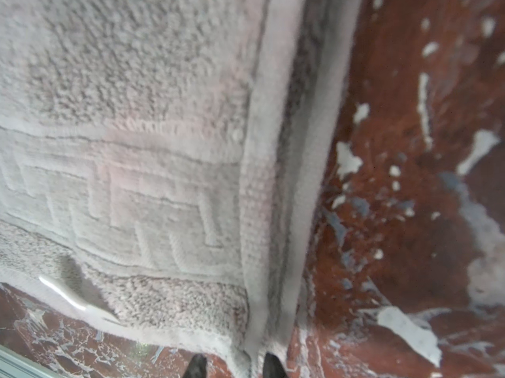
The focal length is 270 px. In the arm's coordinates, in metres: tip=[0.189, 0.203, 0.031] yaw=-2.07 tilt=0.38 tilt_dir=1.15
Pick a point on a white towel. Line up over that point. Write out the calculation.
White towel: pixel (97, 134)
Spot straight below the gripper: (234, 351)
Error right in the image ≈ -0.045 m
Error up in the image ≈ 0.071 m
Image right, in the arm's axes = (cos(yaw), sin(yaw)) = (cos(-2.07), sin(-2.07)) = (-0.479, -0.878)
Image up, in the arm's axes = (-sin(yaw), cos(yaw)) = (0.878, -0.479)
Move = error right × image right + error up × image up = -0.045 × (-0.479, -0.878) + 0.071 × (0.878, -0.479) = (0.084, 0.006) m
Target = tip + move = (0.189, 0.203) + (0.084, 0.006) = (0.273, 0.209) m
Length of the move = √(0.084² + 0.006²) = 0.084 m
Already lined up (within 0.02 m)? 0.084 ≥ 0.02, so no
